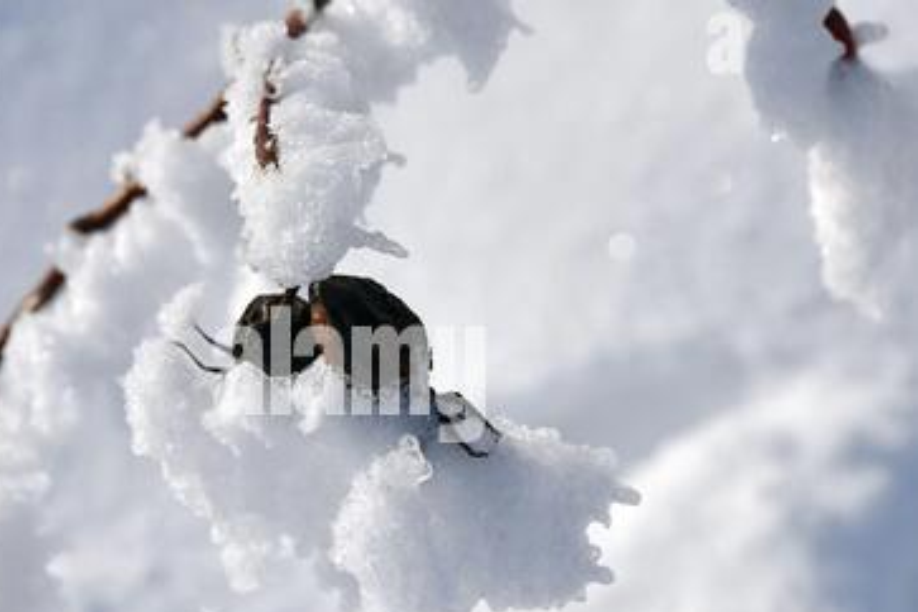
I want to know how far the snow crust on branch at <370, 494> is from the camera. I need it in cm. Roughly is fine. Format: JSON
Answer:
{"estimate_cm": 16}
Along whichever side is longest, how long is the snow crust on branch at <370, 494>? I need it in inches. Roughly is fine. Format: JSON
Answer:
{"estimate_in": 2}
